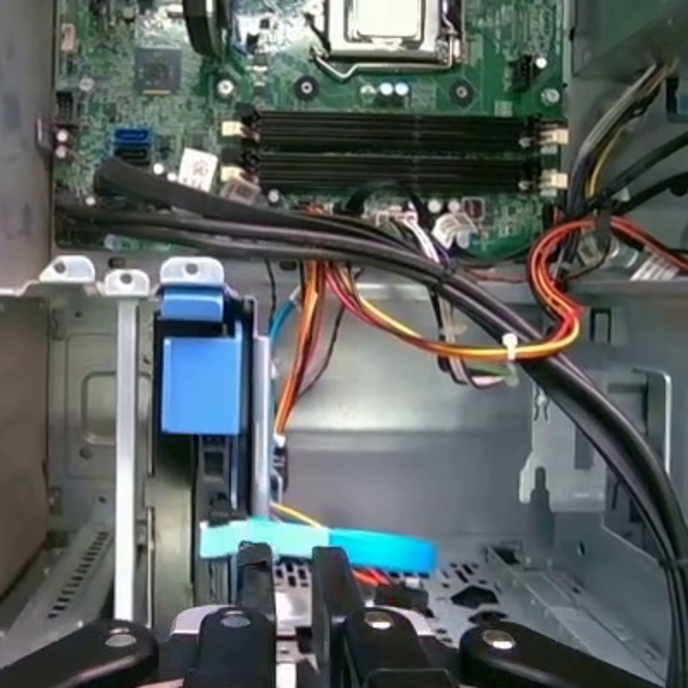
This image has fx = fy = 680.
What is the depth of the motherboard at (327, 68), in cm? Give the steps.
Real span: about 24.6 cm
Edge pixels: (56, 66), (563, 70)
Span in the image = sqrt((563 - 56)^2 + (70 - 66)^2) = 507 px
Distance from the camera = focal length * real span / span in the image = 680 * 24.6 / 507 = 33.0 cm
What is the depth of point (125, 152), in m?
0.323
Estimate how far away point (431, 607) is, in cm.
28.8
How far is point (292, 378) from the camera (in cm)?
27.5
